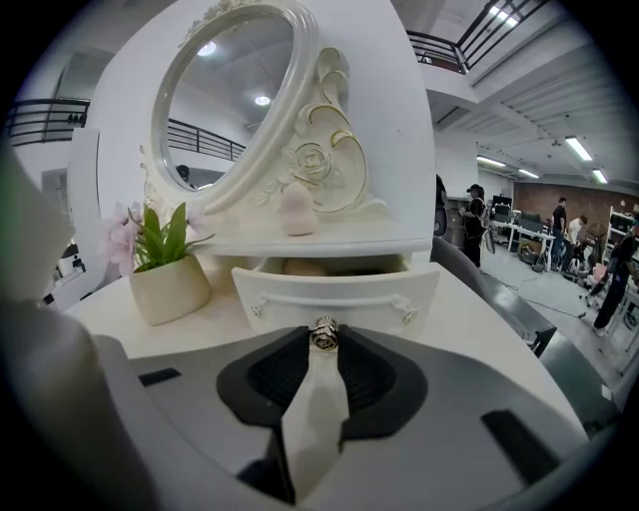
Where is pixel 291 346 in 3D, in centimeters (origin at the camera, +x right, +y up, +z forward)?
(-2.0, -5.7, 8.4)

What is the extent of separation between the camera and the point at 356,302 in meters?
0.107

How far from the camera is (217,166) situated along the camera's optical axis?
3.481 m

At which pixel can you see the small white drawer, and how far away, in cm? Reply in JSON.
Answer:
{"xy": [335, 294], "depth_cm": 10.8}

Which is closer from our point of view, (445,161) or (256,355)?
(256,355)

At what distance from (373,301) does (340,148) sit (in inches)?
8.91

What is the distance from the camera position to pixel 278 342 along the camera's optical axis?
0.263 feet

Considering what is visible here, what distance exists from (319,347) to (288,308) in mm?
40

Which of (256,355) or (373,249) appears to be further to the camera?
(373,249)

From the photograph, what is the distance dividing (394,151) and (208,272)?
46.7 centimetres

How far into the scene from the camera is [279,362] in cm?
7.2

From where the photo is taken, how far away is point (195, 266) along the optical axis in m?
0.186

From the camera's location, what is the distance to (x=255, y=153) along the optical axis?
21.5cm

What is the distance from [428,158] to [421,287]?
271 millimetres

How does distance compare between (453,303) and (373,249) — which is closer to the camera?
(373,249)

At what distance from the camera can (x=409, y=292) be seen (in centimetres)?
10.6

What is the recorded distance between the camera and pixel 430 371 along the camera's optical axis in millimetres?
48

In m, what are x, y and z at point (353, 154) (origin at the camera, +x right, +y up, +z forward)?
(0.048, 0.155, 0.205)
